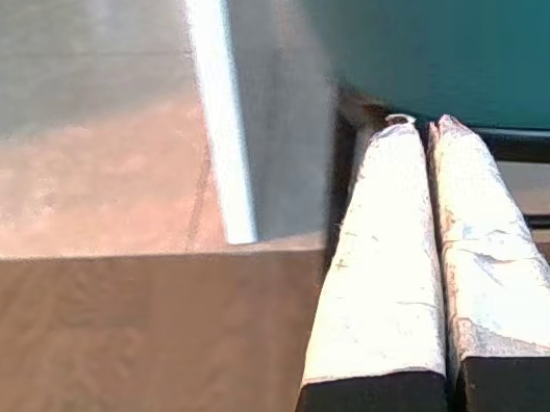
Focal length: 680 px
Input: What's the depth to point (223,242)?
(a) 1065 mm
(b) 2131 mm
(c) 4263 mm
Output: a
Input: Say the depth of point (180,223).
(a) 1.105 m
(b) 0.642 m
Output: a
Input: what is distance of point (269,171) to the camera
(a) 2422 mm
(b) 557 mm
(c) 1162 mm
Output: c
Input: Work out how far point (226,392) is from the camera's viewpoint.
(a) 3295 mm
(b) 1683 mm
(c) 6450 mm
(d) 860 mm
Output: d
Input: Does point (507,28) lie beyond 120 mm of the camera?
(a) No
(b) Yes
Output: b
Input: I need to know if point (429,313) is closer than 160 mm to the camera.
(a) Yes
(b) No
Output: a
